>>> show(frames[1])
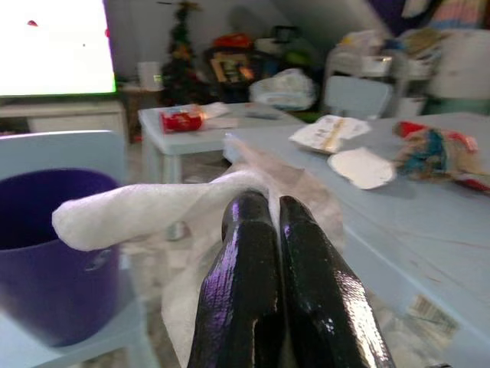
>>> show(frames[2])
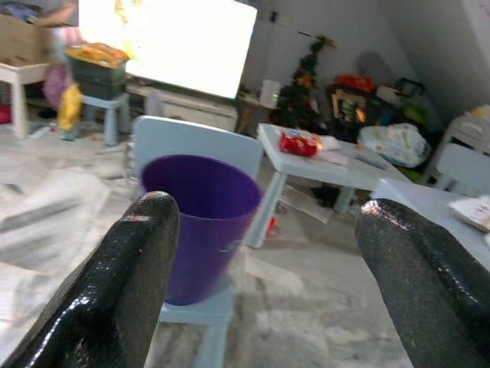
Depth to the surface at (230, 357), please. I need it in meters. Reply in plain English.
Measured from the camera, the surface at (230, 357) is 0.981 m away.
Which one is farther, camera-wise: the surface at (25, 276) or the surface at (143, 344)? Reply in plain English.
From the camera's viewpoint, the farther of the surface at (25, 276) and the surface at (143, 344) is the surface at (25, 276).
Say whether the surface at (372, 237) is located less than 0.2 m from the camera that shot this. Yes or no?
yes
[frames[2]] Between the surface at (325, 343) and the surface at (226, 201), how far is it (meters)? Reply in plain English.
The actual distance between the surface at (226, 201) and the surface at (325, 343) is close to 0.678 m.
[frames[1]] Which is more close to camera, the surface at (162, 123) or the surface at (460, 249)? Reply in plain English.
Weighing the surface at (162, 123) against the surface at (460, 249) for camera distance, the nearer is the surface at (460, 249).
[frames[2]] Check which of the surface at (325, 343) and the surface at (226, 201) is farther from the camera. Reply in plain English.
Of the surface at (325, 343) and the surface at (226, 201), the more distant from the viewpoint is the surface at (325, 343).
